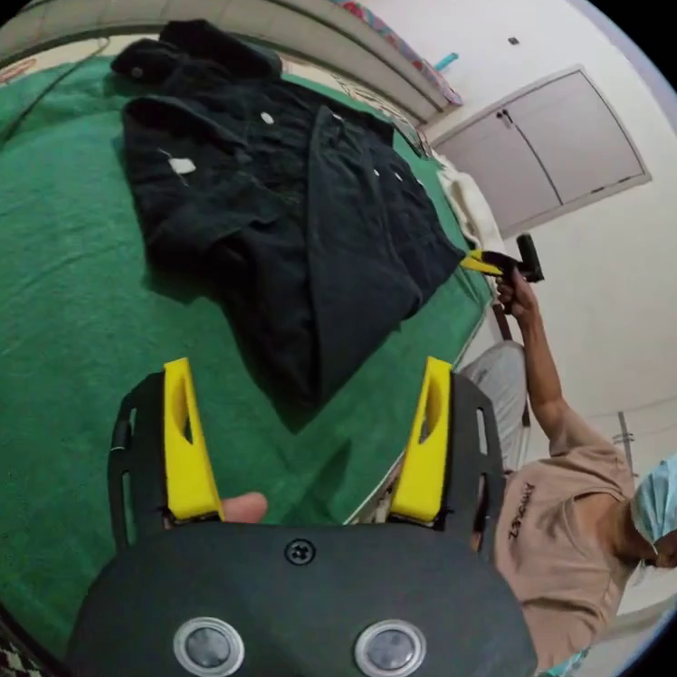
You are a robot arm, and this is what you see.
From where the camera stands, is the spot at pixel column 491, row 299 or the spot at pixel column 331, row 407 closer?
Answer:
spot at pixel column 331, row 407
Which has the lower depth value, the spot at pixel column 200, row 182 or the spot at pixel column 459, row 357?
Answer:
spot at pixel column 200, row 182
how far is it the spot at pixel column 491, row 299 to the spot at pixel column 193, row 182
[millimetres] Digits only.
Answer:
891
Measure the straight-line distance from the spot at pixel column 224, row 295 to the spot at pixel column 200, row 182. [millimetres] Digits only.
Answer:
123
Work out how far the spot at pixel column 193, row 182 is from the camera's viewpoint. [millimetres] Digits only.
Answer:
199
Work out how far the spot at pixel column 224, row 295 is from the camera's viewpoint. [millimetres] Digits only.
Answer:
209
